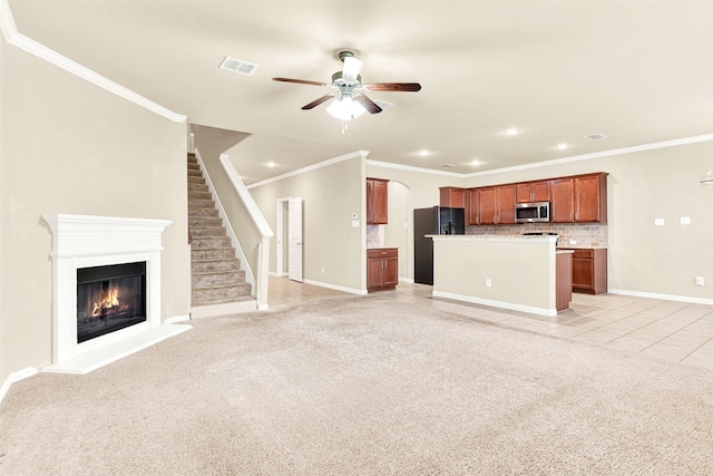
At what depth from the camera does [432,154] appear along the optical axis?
277 inches

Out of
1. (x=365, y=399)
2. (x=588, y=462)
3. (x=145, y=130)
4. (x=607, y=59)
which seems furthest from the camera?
(x=145, y=130)

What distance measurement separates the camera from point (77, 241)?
3.25 metres

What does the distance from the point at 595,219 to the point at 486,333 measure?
4.27m

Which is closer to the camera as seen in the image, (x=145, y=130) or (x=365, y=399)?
(x=365, y=399)

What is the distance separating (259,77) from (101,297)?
106 inches

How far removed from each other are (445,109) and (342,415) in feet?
12.1

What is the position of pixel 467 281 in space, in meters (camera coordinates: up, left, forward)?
(-0.72, -1.84, 6.09)

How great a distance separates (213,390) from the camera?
103 inches

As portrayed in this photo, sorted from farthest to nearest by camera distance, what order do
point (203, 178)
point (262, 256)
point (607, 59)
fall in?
point (203, 178) > point (262, 256) > point (607, 59)

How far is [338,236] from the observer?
7.39 meters

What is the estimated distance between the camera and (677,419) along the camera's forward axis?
2.20 m

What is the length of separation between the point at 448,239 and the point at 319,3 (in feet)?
15.4

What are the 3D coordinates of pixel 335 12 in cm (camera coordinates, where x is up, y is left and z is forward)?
(155, 14, 252)

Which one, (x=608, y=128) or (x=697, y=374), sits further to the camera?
(x=608, y=128)

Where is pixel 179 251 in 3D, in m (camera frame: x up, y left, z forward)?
(-0.17, 2.24, 4.66)

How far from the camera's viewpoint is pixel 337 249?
743 cm

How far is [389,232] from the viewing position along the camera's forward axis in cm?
909

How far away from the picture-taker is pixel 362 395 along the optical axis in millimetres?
2551

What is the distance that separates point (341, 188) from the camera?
7.28m

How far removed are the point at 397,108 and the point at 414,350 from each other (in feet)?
9.30

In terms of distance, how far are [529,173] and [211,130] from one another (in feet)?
21.9

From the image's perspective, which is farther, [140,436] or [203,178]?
[203,178]
